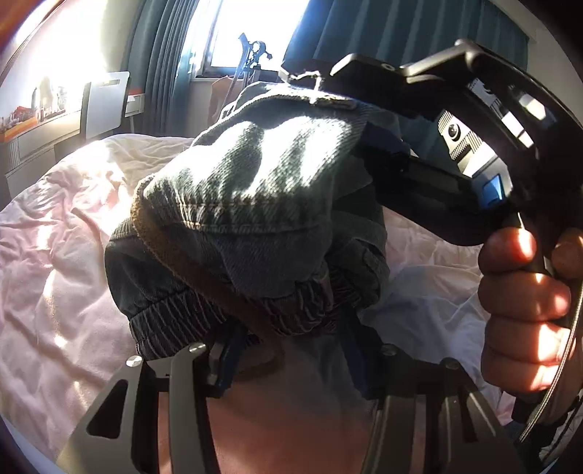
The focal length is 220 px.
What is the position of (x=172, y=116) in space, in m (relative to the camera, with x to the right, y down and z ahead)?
(-0.838, -0.935, 1.215)

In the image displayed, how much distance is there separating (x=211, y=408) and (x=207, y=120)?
63.67 inches

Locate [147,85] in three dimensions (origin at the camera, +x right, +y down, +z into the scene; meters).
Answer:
(-1.065, -1.204, 1.060)

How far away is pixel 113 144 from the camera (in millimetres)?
374

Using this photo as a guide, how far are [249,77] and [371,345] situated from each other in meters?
1.349

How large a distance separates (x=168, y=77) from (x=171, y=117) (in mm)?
317

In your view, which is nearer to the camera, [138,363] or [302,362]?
[138,363]

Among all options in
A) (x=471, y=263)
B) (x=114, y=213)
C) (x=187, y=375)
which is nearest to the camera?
(x=187, y=375)

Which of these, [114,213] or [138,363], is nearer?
[138,363]

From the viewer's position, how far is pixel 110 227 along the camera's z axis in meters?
0.219

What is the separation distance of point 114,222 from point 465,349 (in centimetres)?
50.1

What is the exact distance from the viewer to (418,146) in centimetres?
122.0

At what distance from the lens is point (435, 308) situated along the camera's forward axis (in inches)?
9.93

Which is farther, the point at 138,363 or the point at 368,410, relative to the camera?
the point at 368,410

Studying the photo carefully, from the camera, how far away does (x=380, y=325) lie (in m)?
0.221

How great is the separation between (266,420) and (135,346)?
121mm

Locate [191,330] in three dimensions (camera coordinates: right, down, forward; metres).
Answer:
(-0.056, 0.047, 0.111)

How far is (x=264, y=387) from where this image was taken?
0.504 feet

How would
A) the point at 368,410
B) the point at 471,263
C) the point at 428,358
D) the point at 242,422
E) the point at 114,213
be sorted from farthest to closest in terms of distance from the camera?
the point at 471,263 → the point at 114,213 → the point at 428,358 → the point at 368,410 → the point at 242,422

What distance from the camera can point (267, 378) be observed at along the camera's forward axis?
0.160 meters

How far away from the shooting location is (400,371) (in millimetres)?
62

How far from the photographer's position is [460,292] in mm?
290

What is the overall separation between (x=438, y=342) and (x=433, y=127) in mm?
1480
